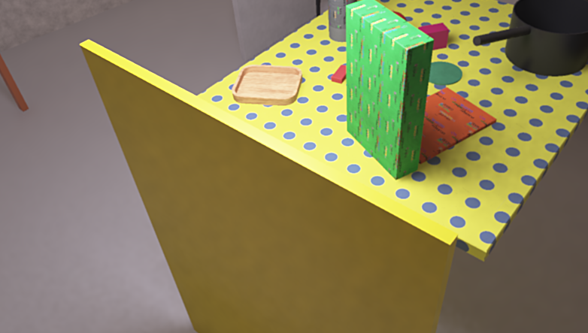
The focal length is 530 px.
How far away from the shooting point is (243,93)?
127.9 centimetres

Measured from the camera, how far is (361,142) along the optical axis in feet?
3.65

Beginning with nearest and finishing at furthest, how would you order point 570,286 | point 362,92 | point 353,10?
point 353,10 < point 362,92 < point 570,286

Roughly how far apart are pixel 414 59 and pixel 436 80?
43.2 centimetres

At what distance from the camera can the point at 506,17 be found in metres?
1.45

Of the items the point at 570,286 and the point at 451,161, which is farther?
the point at 570,286

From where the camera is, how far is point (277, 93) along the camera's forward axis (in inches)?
49.97

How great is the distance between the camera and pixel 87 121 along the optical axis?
2.61m

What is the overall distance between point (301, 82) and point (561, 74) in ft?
2.03

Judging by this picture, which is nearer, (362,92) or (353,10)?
(353,10)

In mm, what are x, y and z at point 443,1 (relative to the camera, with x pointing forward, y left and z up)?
(1543, -440, 485)

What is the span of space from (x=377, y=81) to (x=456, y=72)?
41.2cm

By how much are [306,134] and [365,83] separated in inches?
8.32

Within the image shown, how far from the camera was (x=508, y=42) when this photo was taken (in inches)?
50.98

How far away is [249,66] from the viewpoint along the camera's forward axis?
133.1 cm

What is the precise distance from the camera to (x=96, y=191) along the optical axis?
2.26 metres

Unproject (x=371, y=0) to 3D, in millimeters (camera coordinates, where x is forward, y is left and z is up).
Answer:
(957, -141, 303)

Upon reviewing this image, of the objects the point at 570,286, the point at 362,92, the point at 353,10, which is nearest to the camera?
the point at 353,10

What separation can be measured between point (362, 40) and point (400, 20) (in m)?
0.08

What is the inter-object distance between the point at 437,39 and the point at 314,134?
1.482ft

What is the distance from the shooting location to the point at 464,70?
1290 mm

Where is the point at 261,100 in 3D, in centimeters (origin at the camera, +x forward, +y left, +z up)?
(123.7, 7.7, 15.5)
